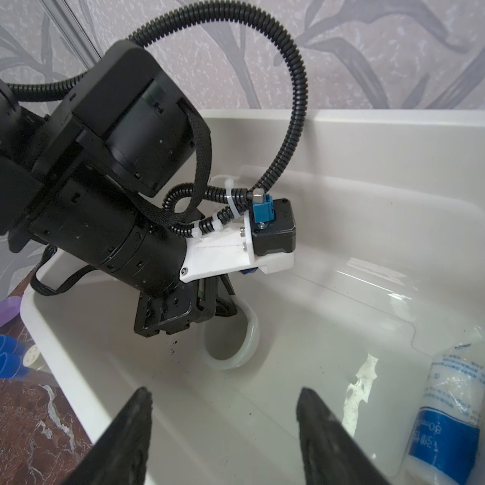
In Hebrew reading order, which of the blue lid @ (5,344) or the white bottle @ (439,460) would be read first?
The white bottle
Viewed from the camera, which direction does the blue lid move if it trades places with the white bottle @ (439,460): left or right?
Right
